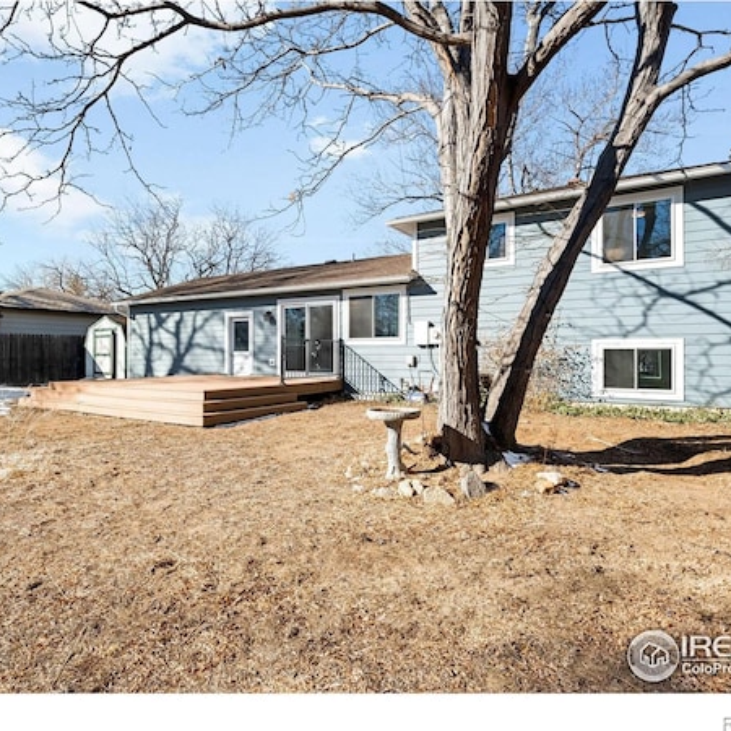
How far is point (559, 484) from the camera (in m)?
4.113
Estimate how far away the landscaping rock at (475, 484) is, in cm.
407.8
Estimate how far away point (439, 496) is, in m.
3.928
